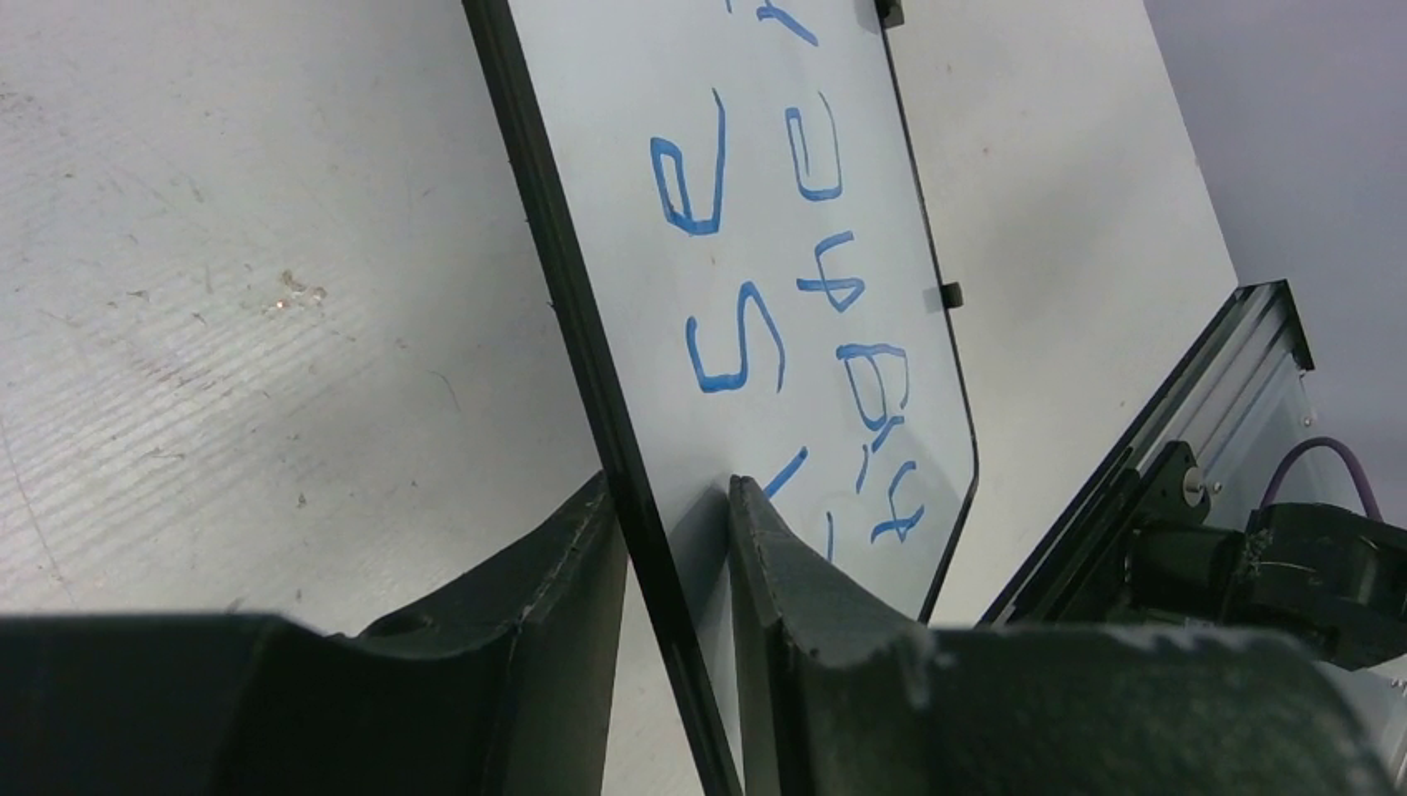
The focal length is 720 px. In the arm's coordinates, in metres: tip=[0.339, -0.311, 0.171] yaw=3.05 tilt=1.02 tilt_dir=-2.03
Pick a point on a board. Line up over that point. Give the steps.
Board: at (701, 116)
Where the gripper would land: (674, 488)
Offset right in the picture ≈ 0.011 m
Offset up in the picture ≈ 0.084 m
Picture right, in the arm's axes = (cos(yaw), sin(yaw)) = (cos(3.05), sin(3.05)) = (-0.996, 0.091)
Picture up, in the arm's axes = (-sin(yaw), cos(yaw)) = (-0.091, -0.996)
Move = offset right × picture right + offset up × picture up = 0.011 × (-0.996, 0.091) + 0.084 × (-0.091, -0.996) = (-0.019, -0.083) m
Target = tip + move = (0.339, -0.311) + (-0.019, -0.083) = (0.320, -0.394) m
Distance to move = √((-0.019)² + (-0.083)²) = 0.085 m
Lined up before the move (within 0.02 m)? 0.085 ≥ 0.02, so no
